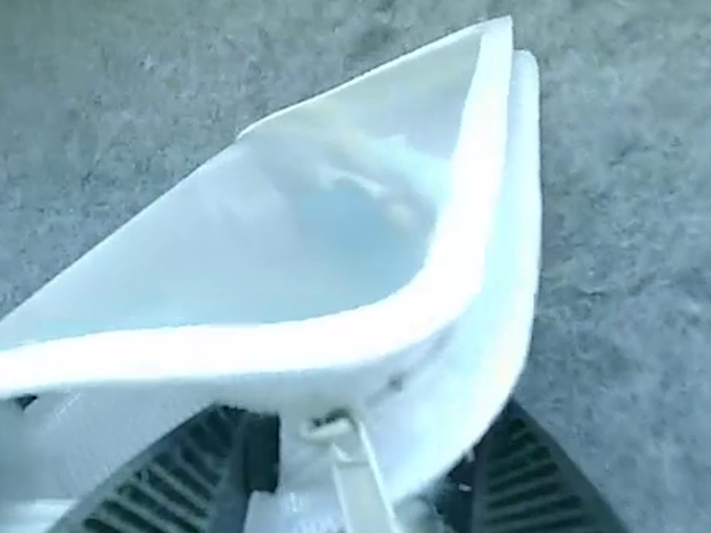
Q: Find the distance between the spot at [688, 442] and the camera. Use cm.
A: about 20.9 centimetres
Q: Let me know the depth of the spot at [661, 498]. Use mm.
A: about 209 millimetres
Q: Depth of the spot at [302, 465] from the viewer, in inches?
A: about 4.4 inches
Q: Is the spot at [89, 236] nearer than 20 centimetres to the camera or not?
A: nope
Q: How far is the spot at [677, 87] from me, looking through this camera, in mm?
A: about 231 millimetres
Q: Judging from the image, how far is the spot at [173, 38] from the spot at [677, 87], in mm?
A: about 245 millimetres
